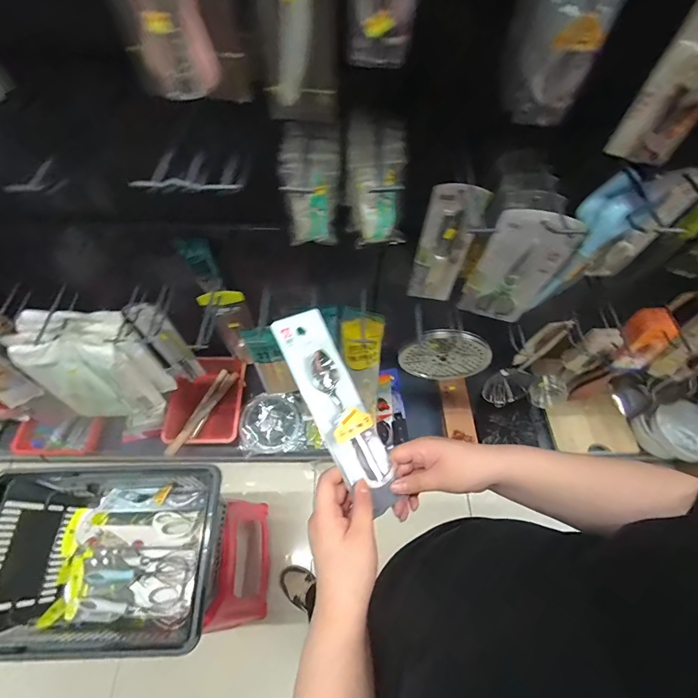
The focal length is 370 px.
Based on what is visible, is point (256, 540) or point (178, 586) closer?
point (178, 586)

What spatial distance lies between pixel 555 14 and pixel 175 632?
112.4 cm

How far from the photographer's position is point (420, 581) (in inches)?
14.63

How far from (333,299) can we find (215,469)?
2.339 ft

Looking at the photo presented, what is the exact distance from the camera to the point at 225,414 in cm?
140.6

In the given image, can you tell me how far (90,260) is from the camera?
1.20 m

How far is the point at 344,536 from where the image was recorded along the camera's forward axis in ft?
1.21

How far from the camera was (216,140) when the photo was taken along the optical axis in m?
0.54

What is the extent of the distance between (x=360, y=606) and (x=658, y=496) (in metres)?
0.33

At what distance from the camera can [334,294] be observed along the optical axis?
1.28 meters

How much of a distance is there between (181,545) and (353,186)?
805 millimetres

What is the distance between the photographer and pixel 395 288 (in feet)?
3.85

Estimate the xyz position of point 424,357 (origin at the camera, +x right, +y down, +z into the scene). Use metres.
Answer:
(0.184, 0.022, 0.896)

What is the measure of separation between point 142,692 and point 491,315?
68.25 inches

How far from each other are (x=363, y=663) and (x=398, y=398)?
1.08 metres

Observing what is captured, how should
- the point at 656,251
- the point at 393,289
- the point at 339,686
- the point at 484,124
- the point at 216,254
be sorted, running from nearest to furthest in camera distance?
the point at 339,686, the point at 484,124, the point at 656,251, the point at 216,254, the point at 393,289

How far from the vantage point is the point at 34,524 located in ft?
2.67

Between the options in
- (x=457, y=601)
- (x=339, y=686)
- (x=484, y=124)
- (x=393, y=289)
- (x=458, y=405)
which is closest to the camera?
(x=339, y=686)

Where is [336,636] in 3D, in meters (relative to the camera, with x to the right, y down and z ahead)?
(-0.012, 0.262, 0.333)

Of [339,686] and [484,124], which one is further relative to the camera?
[484,124]

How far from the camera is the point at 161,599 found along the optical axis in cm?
74.4

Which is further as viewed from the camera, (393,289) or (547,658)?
(393,289)

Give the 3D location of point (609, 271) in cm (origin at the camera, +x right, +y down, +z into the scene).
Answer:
(56.5, -16.8, 79.4)
